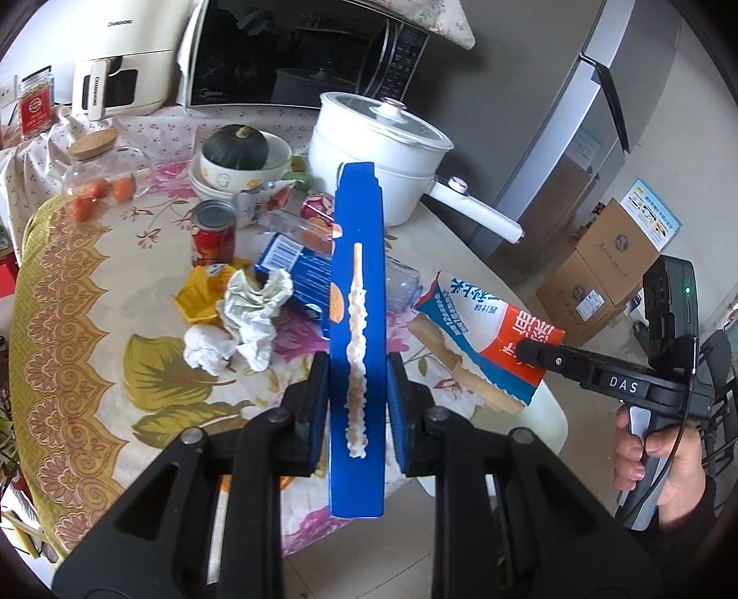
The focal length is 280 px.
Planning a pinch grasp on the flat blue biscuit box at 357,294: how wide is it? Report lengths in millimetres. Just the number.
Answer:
23
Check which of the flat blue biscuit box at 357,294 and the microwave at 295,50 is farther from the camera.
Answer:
microwave
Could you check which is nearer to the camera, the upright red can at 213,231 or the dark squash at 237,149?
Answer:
upright red can
